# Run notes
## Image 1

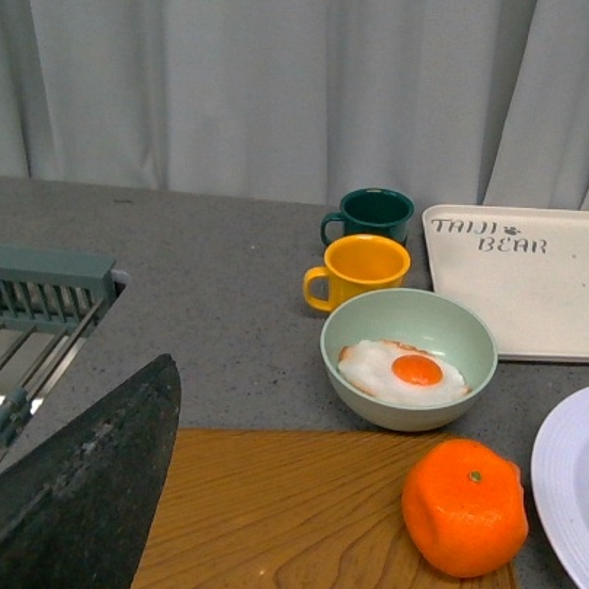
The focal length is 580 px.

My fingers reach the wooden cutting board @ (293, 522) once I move 5.4 cm left, 25.0 cm down and 15.5 cm forward.
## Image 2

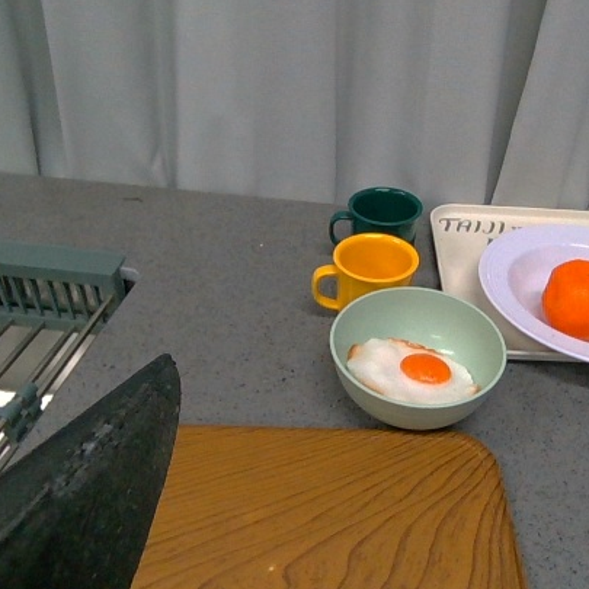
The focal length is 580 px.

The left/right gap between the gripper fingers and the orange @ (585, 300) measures 18.4 cm right.
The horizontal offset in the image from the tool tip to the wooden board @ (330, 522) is 3.1 cm left.
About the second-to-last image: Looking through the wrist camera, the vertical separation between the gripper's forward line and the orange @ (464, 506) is 20.5 cm down.
